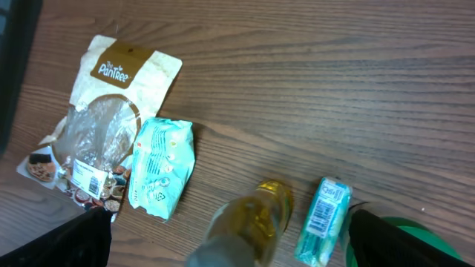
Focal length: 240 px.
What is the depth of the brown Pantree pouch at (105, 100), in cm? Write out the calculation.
True size ≈ 21.4 cm
Opposite edges: (66, 192), (130, 45)
Apparent size = √((130 − 66)² + (192 − 45)²) = 160 px
Distance = focal length × true size ÷ apparent size = 240 × 21.4 ÷ 160 = 32.1 cm
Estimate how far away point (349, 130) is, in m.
0.245
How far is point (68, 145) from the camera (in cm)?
30.9
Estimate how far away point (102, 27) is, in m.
0.361
